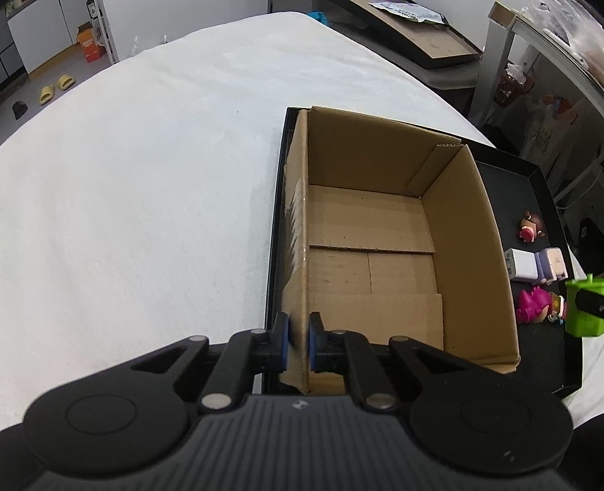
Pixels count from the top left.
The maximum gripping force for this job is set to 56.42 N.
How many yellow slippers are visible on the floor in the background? Two yellow slippers are visible on the floor.
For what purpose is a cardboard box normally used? A cardboard box is normally used for storing or transporting goods.
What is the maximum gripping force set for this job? The maximum gripping force is set to 56.42 N.
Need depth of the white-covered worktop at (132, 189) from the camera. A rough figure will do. Approx. 261mm
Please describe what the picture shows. The picture shows a black gripper facing an open, empty cardboard box that rests on a black tray on a white-covered surface, with several small colourful items to the right of the box.
